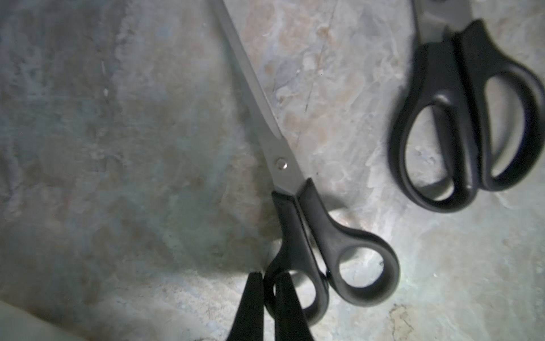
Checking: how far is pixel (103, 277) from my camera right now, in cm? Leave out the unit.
9.8

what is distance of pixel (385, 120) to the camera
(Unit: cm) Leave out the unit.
9.5

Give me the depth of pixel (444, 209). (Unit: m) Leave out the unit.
0.097

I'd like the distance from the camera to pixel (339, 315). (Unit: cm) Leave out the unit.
12.2

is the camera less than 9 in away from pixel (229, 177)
yep

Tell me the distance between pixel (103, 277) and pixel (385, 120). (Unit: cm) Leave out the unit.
16.2

